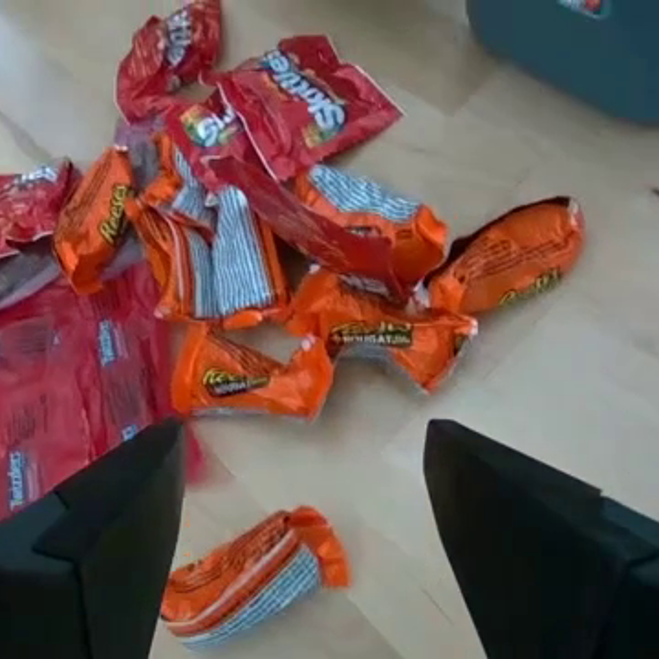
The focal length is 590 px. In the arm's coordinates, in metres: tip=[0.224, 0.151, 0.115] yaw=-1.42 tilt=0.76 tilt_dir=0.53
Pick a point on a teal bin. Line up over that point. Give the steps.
Teal bin: pixel (648, 57)
Spot straight below the gripper: (391, 486)
Offset right in the image ≈ 0.105 m
Offset up in the image ≈ 0.143 m
Image right, in the arm's axes = (cos(yaw), sin(yaw)) = (cos(-1.42), sin(-1.42)) = (0.150, -0.989)
Image up, in the arm's axes = (-sin(yaw), cos(yaw)) = (0.989, 0.150)
Move = offset right * image right + offset up * image up = 0.105 * (0.150, -0.989) + 0.143 * (0.989, 0.150) = (0.157, -0.082) m
Goal = tip + move = (0.224, 0.151) + (0.157, -0.082) = (0.381, 0.069) m
Distance to move = sqrt(0.157^2 + (-0.082)^2) = 0.177 m
Lined up before moving (within 0.02 m)? 0.177 >= 0.02, so no
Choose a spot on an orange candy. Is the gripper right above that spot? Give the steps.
Orange candy: pixel (231, 381)
Spot straight below the gripper: (391, 486)
Offset right in the image ≈ -0.056 m
Offset up in the image ≈ 0.040 m
Image right, in the arm's axes = (cos(yaw), sin(yaw)) = (cos(-1.42), sin(-1.42)) = (0.150, -0.989)
Image up, in the arm's axes = (-sin(yaw), cos(yaw)) = (0.989, 0.150)
Move = offset right * image right + offset up * image up = -0.056 * (0.150, -0.989) + 0.040 * (0.989, 0.150) = (0.031, 0.061) m
Goal = tip + move = (0.224, 0.151) + (0.031, 0.061) = (0.255, 0.212) m
Distance to move = sqrt(0.031^2 + 0.061^2) = 0.068 m
Lined up (within 0.02 m)? 0.068 >= 0.02, so no
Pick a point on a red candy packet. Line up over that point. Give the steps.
Red candy packet: pixel (312, 107)
Spot straight below the gripper: (391, 486)
Offset right in the image ≈ -0.023 m
Offset up in the image ≈ 0.175 m
Image right, in the arm's axes = (cos(yaw), sin(yaw)) = (cos(-1.42), sin(-1.42)) = (0.150, -0.989)
Image up, in the arm's axes = (-sin(yaw), cos(yaw)) = (0.989, 0.150)
Move = offset right * image right + offset up * image up = -0.023 * (0.150, -0.989) + 0.175 * (0.989, 0.150) = (0.170, 0.049) m
Goal = tip + move = (0.224, 0.151) + (0.170, 0.049) = (0.394, 0.200) m
Distance to move = sqrt(0.170^2 + 0.049^2) = 0.177 m
Lined up before moving (within 0.02 m)? 0.177 >= 0.02, so no
